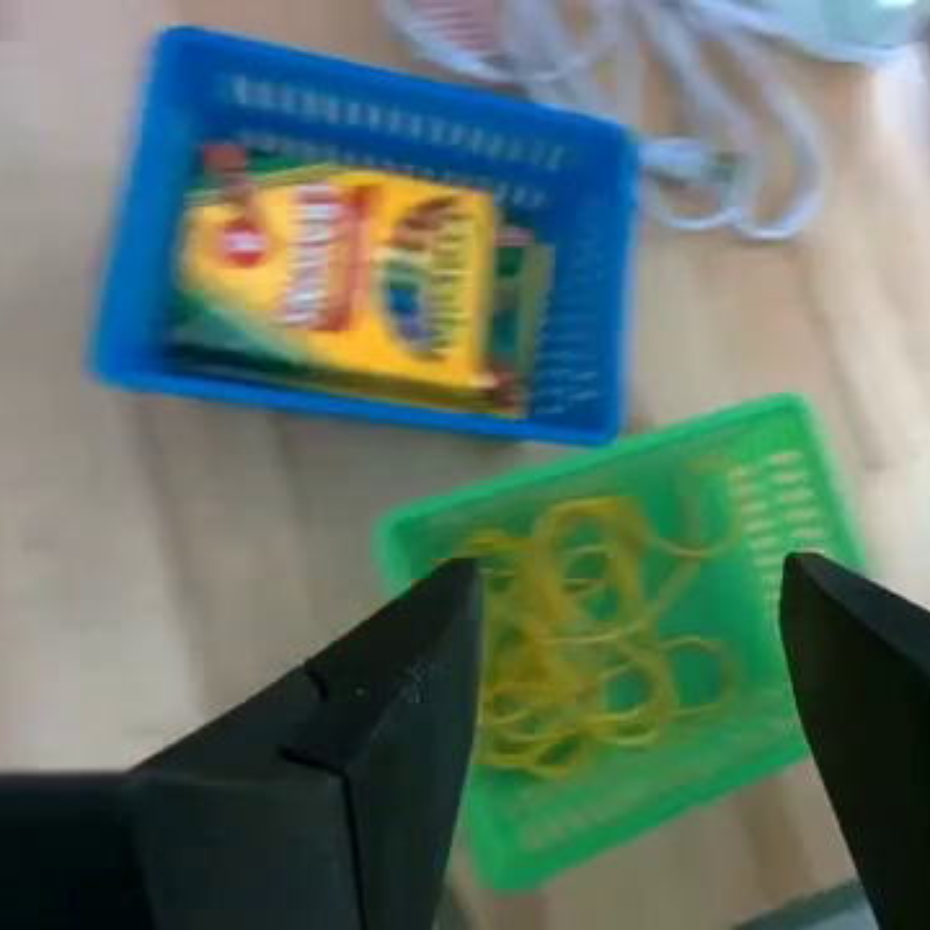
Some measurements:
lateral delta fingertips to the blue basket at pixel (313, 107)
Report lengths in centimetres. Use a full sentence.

To line the gripper up with the blue basket at pixel (313, 107), it needs to move 9.5 cm left.

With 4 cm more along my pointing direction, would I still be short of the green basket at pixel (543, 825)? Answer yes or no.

yes

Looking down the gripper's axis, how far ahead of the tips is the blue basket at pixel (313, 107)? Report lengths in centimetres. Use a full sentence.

Along where the gripper points, the separation between its tips and the blue basket at pixel (313, 107) is 19.9 cm.

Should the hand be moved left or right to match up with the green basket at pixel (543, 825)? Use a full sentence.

Measured against the claw, the green basket at pixel (543, 825) lies left.

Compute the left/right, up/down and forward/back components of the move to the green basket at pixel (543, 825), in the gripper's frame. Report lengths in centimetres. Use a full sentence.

The fingertips will meet the green basket at pixel (543, 825) after a gripper-frame move of 2.0 cm left, 14.2 cm down and 10.9 cm forward.

